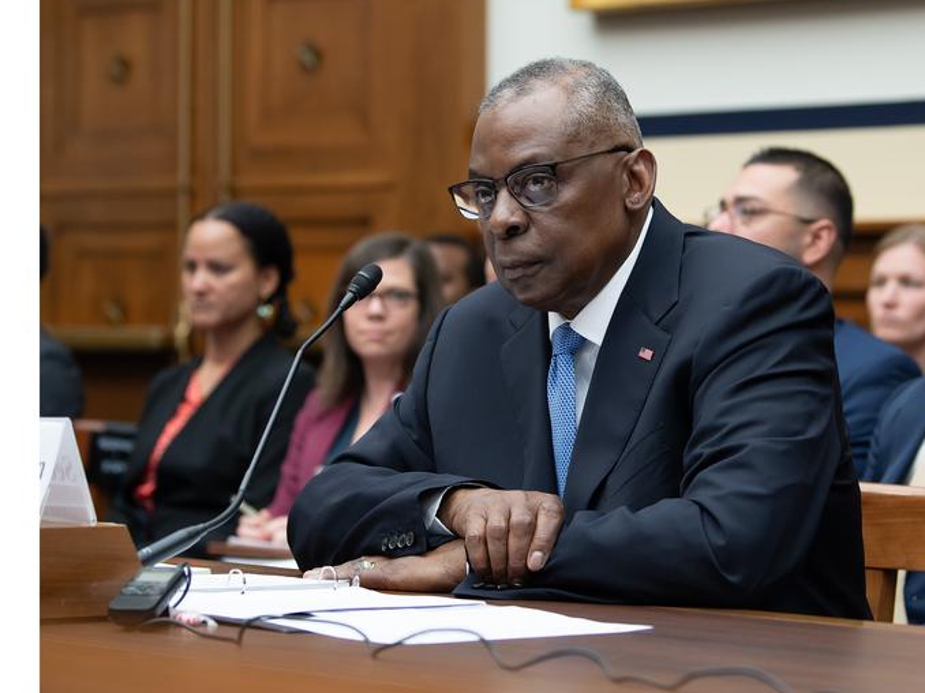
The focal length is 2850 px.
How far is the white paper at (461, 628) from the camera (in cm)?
226.1
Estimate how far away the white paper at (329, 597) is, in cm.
240.2
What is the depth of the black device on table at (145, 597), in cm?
226.5
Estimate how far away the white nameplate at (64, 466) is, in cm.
234.4
